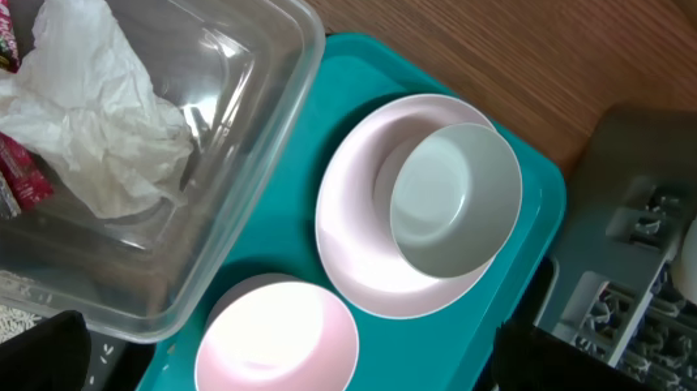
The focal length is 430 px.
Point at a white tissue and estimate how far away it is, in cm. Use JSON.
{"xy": [78, 107], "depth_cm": 24.1}
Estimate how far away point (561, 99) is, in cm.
40.1
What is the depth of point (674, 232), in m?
0.332
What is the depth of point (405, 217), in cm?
35.9
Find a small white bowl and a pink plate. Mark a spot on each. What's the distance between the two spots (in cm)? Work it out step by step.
Small white bowl: pixel (456, 197), depth ~ 37.1 cm
Pink plate: pixel (375, 279), depth ~ 35.9 cm
Offset across the image ~ 10.1 cm
Depth offset = 37.1 - 35.9 = 1.2 cm
Total distance = sqrt(offset across the image**2 + depth offset**2) = sqrt(10.1**2 + 1.2**2) = 10.2 cm
